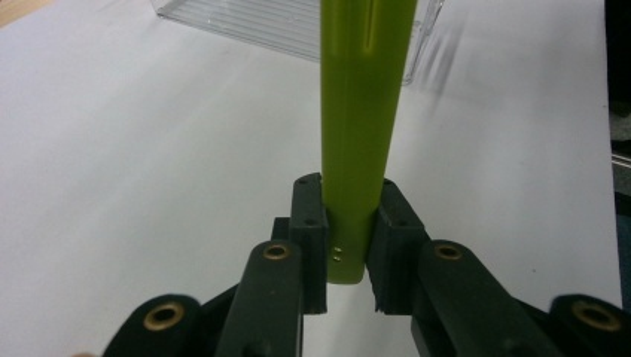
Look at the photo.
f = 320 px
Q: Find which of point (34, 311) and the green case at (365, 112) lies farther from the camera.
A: point (34, 311)
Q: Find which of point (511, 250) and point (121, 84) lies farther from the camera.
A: point (121, 84)
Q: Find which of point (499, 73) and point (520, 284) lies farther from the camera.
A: point (499, 73)
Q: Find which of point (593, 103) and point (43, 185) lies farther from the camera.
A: point (593, 103)
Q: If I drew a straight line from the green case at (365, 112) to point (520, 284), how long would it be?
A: 0.159 m
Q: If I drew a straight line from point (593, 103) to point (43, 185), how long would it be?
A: 0.398 m
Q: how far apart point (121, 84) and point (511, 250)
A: 0.299 m
